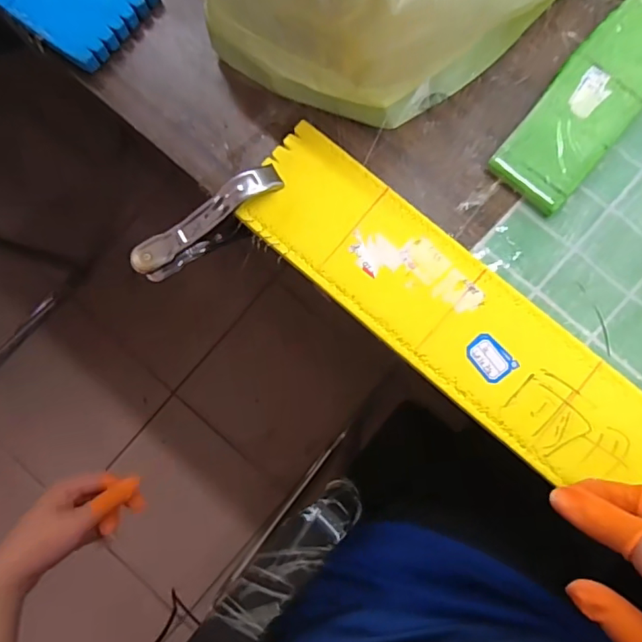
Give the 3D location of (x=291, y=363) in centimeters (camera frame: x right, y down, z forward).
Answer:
(-5.7, 8.6, 100.9)

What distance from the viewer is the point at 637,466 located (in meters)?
0.313

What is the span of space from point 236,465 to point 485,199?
800 mm

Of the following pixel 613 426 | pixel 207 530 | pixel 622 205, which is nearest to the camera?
pixel 613 426

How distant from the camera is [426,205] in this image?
14.39 inches

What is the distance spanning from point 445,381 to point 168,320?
810 millimetres

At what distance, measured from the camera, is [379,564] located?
40.9cm

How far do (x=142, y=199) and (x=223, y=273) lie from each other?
22.5 centimetres

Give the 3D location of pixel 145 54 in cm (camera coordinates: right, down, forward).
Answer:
(-12.9, -19.4, 40.2)

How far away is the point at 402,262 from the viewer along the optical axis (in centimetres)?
34.5

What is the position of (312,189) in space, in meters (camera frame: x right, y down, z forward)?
(-0.006, -0.087, 0.357)

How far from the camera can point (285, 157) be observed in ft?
1.190

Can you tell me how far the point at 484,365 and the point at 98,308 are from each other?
0.905 meters

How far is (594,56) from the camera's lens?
368 millimetres

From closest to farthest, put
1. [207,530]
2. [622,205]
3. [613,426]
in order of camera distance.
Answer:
[613,426] < [622,205] < [207,530]

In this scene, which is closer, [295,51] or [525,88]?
[295,51]

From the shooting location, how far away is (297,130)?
1.211ft

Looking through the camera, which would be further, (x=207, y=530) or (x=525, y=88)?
(x=207, y=530)

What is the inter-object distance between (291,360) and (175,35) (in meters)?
0.671

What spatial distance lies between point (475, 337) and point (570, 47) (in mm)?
222

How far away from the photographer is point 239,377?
1.030 metres

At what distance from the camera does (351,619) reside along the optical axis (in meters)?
0.373

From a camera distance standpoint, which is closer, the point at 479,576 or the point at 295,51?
the point at 295,51
